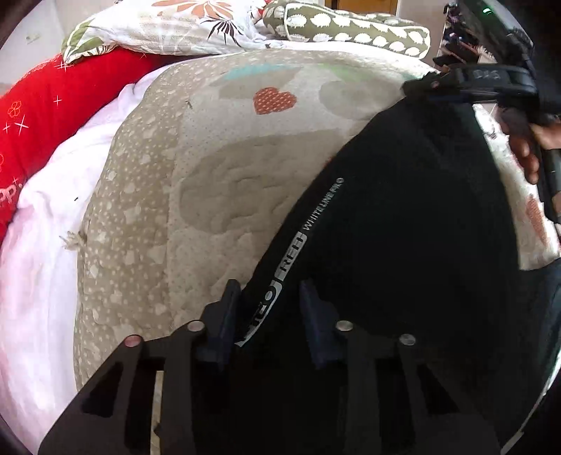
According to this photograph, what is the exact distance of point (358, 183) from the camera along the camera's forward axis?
0.146 m

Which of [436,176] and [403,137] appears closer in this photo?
[436,176]

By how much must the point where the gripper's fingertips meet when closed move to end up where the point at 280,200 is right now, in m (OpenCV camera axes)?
(0.008, -0.055, 0.021)

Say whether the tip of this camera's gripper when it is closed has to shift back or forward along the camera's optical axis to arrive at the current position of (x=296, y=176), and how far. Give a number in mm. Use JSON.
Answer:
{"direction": "forward", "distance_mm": 30}

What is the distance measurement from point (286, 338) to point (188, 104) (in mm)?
248

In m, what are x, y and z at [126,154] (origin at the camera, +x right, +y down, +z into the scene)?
(-0.148, -0.078, 0.179)

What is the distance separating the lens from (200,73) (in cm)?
25.6

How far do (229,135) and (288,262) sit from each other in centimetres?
13.0

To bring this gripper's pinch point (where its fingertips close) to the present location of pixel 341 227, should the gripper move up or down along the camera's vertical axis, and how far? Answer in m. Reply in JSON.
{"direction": "up", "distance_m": 0.036}

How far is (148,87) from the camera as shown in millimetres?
263

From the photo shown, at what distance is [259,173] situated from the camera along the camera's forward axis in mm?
163

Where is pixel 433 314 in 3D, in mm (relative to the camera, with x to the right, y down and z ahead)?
(108, 56, 104)

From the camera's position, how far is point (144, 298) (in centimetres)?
12.4

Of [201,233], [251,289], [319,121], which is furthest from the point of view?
[319,121]

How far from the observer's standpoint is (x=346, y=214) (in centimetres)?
13.7

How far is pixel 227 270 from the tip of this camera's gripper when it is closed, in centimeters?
2.8

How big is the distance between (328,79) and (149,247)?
0.269 m

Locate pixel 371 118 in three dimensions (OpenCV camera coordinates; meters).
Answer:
(0.109, -0.118, 0.191)

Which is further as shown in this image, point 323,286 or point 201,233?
point 201,233

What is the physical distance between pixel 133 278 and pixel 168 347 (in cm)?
8.5

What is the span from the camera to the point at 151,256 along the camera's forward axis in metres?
0.138

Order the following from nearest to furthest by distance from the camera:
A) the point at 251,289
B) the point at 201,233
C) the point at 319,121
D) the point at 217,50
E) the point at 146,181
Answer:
the point at 251,289 → the point at 201,233 → the point at 146,181 → the point at 319,121 → the point at 217,50

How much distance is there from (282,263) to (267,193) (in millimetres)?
57

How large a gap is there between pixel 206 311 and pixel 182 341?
24 mm

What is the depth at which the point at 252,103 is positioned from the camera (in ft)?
0.650

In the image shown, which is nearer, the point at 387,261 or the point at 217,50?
the point at 387,261

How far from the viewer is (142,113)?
212mm
